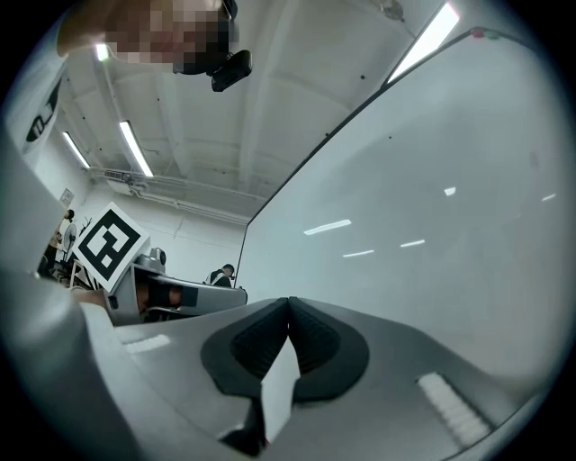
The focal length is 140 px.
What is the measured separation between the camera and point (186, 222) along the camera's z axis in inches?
110.43

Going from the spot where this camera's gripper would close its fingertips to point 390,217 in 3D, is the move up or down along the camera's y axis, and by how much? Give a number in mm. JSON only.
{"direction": "up", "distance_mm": 68}

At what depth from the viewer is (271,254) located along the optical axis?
40.1 centimetres

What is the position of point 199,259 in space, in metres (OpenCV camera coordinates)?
(-1.928, 0.650, 2.599)

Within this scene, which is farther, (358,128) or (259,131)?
(259,131)

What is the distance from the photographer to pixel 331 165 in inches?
10.62

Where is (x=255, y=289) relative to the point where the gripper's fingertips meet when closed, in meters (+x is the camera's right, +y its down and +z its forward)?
(-0.107, 0.150, 0.326)

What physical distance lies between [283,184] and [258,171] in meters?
2.797

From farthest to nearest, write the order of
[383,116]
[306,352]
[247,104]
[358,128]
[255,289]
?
[247,104] > [255,289] > [358,128] > [383,116] > [306,352]

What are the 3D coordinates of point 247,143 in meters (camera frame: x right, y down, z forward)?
(-0.777, -1.601, 2.234)

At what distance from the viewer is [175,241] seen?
254.0 centimetres

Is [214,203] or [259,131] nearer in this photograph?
[259,131]

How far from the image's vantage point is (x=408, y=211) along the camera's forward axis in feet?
0.404

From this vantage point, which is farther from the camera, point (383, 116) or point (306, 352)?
point (383, 116)

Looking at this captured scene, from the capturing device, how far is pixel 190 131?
1957mm

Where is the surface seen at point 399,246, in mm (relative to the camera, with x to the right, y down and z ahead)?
(120, 18, 124)

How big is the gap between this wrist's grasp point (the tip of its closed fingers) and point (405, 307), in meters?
0.124

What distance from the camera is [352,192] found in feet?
0.668

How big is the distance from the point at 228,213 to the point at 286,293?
9.757 feet

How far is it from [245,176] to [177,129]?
1735mm

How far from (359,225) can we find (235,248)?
3.124 metres

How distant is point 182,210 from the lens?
9.419 feet

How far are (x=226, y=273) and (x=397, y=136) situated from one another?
222.5cm

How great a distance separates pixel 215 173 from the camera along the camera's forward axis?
296.1cm

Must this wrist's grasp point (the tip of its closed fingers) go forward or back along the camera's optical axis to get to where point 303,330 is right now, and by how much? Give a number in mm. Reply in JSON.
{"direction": "back", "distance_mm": 24}

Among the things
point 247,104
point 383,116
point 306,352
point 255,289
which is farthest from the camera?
point 247,104

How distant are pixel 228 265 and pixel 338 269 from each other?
7.129 ft
